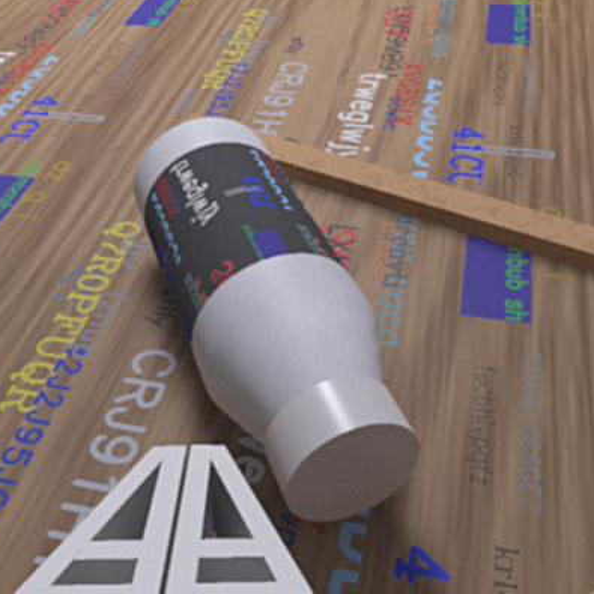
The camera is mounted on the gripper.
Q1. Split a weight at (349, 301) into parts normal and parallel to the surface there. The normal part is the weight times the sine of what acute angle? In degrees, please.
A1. 45°.

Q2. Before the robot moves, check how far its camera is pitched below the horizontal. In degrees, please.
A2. 43°.

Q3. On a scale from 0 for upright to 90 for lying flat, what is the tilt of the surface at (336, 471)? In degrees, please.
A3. 0°.

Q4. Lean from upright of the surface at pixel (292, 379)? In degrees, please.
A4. 57°.

